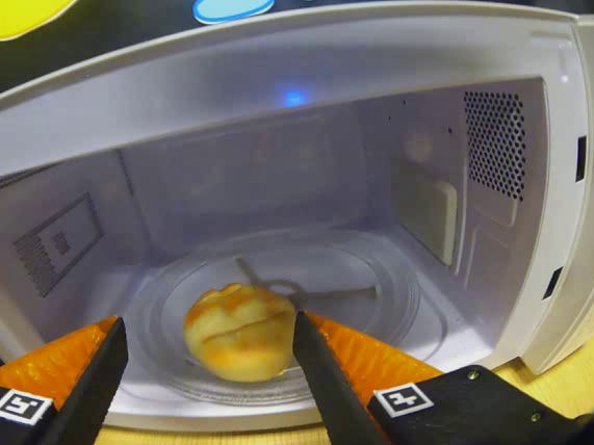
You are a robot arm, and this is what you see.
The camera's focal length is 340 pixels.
(1) Give me the depth of point [438, 308]. Round it.
Solution: 21 centimetres
(2) Give me the depth of point [80, 57]. Round it.
Solution: 34 centimetres
(3) Give me the depth of point [91, 24]. Round it.
Solution: 32 centimetres
(4) Give me the depth of point [0, 293]. Round it.
Solution: 13 centimetres
(5) Give me the depth of point [385, 376]. Round it.
Solution: 10 centimetres
(6) Give me the depth of point [498, 210]. Round it.
Solution: 16 centimetres
